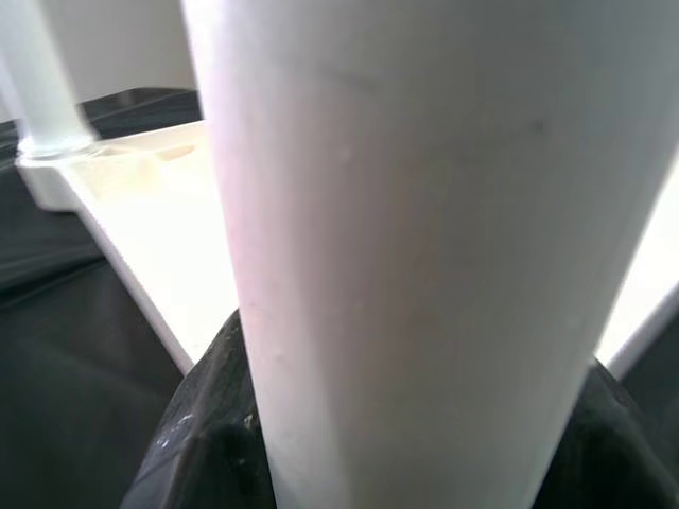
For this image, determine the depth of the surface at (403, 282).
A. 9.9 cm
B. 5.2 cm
B. 5.2 cm
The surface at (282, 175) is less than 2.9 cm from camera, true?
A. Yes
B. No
B. No
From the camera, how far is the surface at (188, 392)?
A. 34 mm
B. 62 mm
B. 62 mm
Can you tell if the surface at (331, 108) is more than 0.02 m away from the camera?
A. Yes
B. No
A. Yes
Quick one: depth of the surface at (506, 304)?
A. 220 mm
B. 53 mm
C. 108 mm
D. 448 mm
B. 53 mm
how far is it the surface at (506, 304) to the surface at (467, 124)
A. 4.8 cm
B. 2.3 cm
B. 2.3 cm
